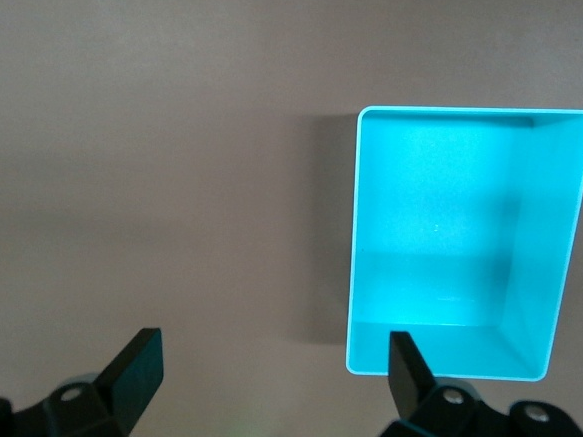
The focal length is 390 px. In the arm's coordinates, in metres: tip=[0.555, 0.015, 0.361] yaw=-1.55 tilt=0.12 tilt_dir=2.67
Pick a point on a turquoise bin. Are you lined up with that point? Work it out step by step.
Turquoise bin: at (467, 201)
Spot straight below the gripper: (309, 182)
Gap right in the image ~ 0.209 m
Gap up in the image ~ -0.025 m
Image right, in the arm's axes = (cos(yaw), sin(yaw)) = (cos(-1.55), sin(-1.55)) = (0.021, -1.000)
Image up, in the arm's axes = (-sin(yaw), cos(yaw)) = (1.000, 0.021)
Move = gap right * image right + gap up * image up = 0.209 * (0.021, -1.000) + (-0.025) * (1.000, 0.021) = (-0.021, -0.210) m
New position = tip + move = (0.555, 0.015) + (-0.021, -0.210) = (0.534, -0.195) m
Length of the move = sqrt((-0.021)**2 + (-0.210)**2) = 0.211 m
Lined up (within 0.02 m)? 0.211 >= 0.02, so no
